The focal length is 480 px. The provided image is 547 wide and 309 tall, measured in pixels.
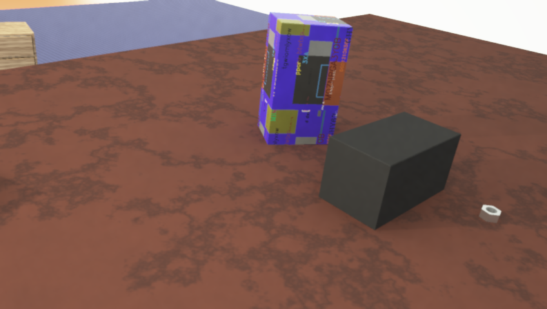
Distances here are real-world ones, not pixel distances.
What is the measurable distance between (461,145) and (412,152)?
263 millimetres

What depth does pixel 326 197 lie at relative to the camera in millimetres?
524

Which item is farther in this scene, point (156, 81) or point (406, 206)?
point (156, 81)

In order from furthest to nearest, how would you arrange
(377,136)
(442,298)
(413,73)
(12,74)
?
(413,73) > (12,74) > (377,136) > (442,298)

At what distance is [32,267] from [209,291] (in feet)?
0.476

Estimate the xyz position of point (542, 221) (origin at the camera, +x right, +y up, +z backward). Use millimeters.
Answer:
(304, -76, -539)

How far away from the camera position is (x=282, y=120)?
0.627 m

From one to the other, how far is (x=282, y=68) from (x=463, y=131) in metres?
0.347

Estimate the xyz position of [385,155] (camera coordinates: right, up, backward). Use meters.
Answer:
(0.111, -0.001, -0.472)

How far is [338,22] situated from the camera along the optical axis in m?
0.609

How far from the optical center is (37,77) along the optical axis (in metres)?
0.770

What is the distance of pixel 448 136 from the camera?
0.534 metres

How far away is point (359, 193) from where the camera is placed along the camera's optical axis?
0.488 metres

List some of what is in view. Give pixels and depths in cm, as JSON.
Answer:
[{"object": "box", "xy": [387, 167], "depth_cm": 45.6}, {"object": "nut", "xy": [489, 214], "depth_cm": 52.1}]

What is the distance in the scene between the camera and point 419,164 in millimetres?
498

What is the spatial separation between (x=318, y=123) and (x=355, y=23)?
3.118ft

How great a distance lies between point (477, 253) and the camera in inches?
18.54

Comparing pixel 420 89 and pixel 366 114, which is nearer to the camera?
pixel 366 114
